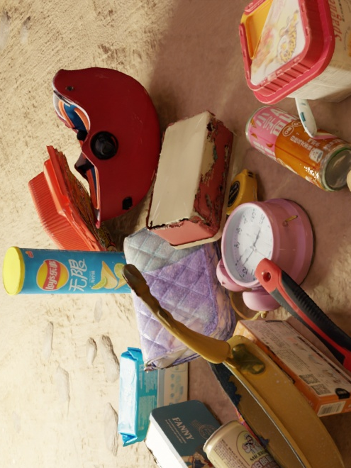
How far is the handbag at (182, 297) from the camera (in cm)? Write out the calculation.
Edges: (143, 227), (169, 367)
Physical span parallel to the image plane ≈ 19.3 cm
Apparent span = √((169 - 143)² + (367 - 227)²) = 142 px
Focal length ≈ 650 px
Distance from the camera = focal length × physical span / apparent span = 650 × 19.3 / 142 = 88.3 cm
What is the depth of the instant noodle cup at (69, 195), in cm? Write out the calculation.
Edges: (47, 145), (102, 250)
Physical span parallel to the image plane ≈ 19.6 cm
Apparent span = √((102 - 47)² + (250 - 145)²) = 119 px
Distance from the camera = focal length × physical span / apparent span = 650 × 19.6 / 119 = 107.1 cm
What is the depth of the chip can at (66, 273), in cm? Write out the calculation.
Edges: (1, 271), (122, 269)
Physical span parallel to the image plane ≈ 18.5 cm
Apparent span = √((122 - 1)² + (271 - 269)²) = 121 px
Distance from the camera = focal length × physical span / apparent span = 650 × 18.5 / 121 = 99.4 cm
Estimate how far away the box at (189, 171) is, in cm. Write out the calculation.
Edges: (206, 111), (178, 248)
Physical span parallel to the image plane ≈ 18.1 cm
Apparent span = √((206 - 178)² + (248 - 111)²) = 140 px
Distance from the camera = focal length × physical span / apparent span = 650 × 18.1 / 140 = 84.0 cm
